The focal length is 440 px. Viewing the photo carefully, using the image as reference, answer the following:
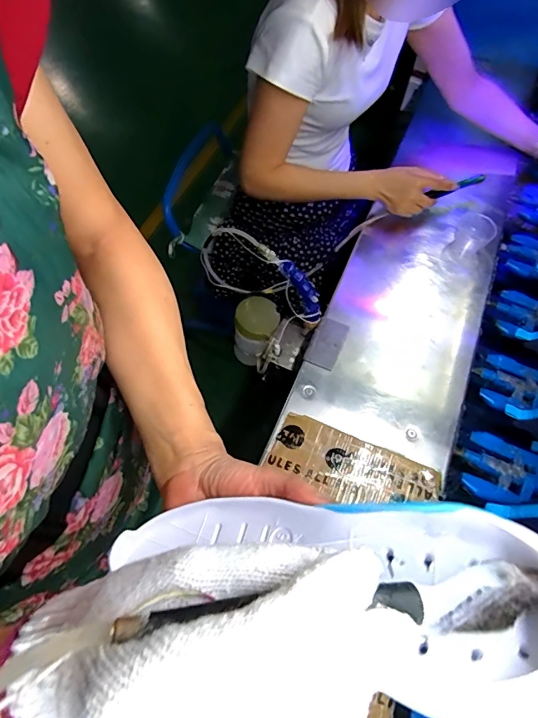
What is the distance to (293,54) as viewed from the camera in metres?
0.611

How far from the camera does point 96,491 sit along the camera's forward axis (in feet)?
1.207

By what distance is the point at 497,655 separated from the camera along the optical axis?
18.5 centimetres

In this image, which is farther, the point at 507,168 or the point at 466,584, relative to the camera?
the point at 507,168

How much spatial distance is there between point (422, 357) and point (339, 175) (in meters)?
0.342

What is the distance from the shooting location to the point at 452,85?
871 millimetres

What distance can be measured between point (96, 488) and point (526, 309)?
736 mm

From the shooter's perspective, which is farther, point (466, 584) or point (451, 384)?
point (451, 384)

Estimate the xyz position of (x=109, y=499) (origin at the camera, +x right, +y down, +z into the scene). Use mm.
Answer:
(-139, 121, 386)

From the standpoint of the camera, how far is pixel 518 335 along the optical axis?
71.6 centimetres

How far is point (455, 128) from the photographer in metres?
1.002

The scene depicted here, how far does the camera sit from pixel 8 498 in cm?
22.8

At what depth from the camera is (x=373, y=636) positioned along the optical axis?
161mm

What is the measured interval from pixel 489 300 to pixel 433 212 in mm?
210

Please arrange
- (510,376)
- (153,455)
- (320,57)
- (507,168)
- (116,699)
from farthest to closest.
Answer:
1. (507,168)
2. (510,376)
3. (320,57)
4. (153,455)
5. (116,699)

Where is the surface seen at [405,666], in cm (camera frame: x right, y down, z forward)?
(5.6, 12.7, 19.4)

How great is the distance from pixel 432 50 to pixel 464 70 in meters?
0.083

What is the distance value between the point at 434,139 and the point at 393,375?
714 millimetres

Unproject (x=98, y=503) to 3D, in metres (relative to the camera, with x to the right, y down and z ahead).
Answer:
(-0.143, 0.121, 0.373)

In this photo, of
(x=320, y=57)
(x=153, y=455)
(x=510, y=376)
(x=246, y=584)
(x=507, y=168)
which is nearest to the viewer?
(x=246, y=584)

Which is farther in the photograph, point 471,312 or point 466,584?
point 471,312

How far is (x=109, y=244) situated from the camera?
0.347 metres

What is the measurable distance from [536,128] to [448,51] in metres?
0.241
